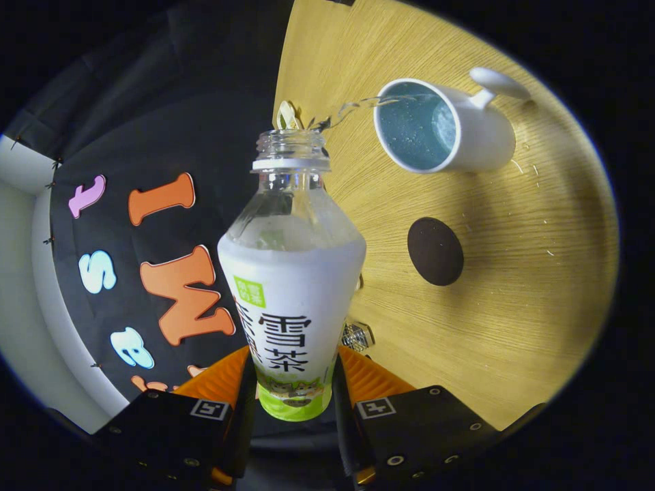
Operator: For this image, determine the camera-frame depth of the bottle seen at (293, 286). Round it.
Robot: 7 cm
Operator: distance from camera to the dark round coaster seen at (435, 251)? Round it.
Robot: 28 cm
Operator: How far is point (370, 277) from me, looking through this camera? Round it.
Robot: 46 cm
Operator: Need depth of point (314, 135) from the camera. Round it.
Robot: 8 cm
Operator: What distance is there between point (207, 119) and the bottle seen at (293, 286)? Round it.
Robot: 103 cm
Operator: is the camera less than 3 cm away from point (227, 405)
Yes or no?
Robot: No
